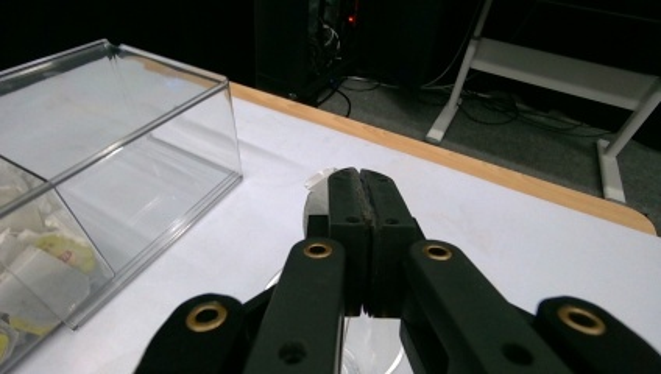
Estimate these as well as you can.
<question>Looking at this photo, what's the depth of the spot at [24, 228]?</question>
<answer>About 17.8 centimetres from the camera.</answer>
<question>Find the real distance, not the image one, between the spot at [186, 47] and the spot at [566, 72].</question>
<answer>Close to 162.1 centimetres.</answer>
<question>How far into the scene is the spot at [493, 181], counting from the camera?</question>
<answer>It's roughly 38.8 centimetres from the lens.</answer>
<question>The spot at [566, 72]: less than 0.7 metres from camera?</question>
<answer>no</answer>
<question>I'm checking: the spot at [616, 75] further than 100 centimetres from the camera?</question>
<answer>yes</answer>
